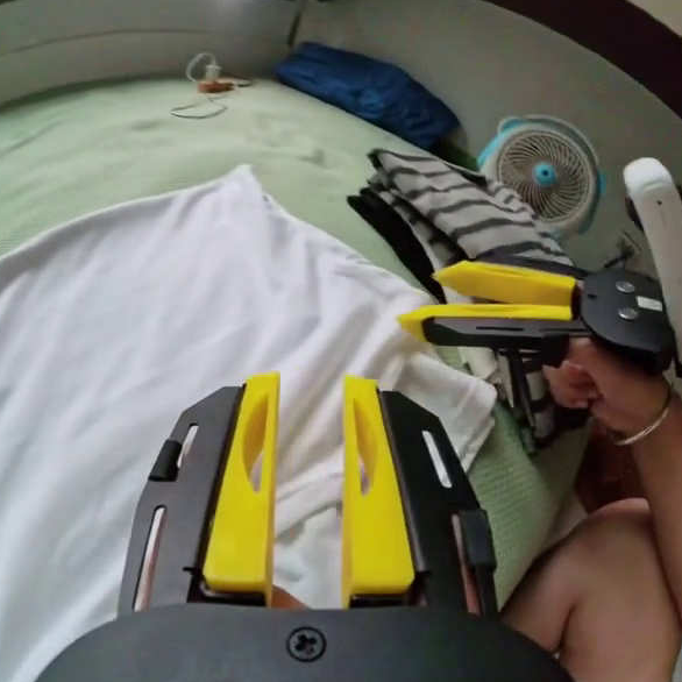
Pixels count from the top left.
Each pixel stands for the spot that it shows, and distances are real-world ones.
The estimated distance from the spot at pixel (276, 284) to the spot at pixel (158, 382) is 153 mm.
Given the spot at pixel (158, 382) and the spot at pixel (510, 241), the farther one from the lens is the spot at pixel (510, 241).
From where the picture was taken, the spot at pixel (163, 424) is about 205 mm away.
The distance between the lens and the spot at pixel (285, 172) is 525 mm.
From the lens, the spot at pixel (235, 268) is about 327 mm away.
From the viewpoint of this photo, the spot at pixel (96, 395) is 200 mm away.
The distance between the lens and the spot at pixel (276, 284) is 326 mm.
